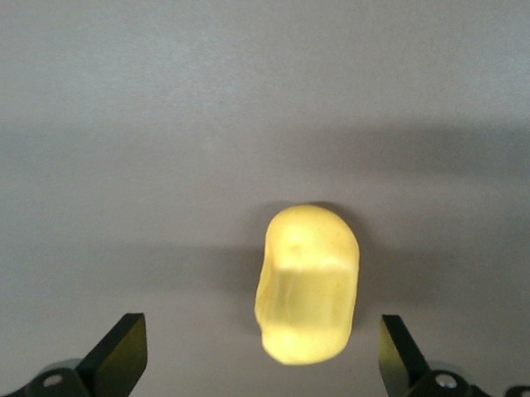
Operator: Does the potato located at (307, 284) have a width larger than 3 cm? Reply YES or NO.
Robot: YES
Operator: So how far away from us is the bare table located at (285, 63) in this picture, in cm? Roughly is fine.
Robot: Close to 23 cm.
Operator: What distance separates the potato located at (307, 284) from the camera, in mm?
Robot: Maybe 216 mm.
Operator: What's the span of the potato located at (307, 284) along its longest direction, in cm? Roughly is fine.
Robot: Maybe 9 cm.
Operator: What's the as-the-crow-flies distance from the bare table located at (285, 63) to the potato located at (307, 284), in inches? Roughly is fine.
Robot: That's roughly 5 in.
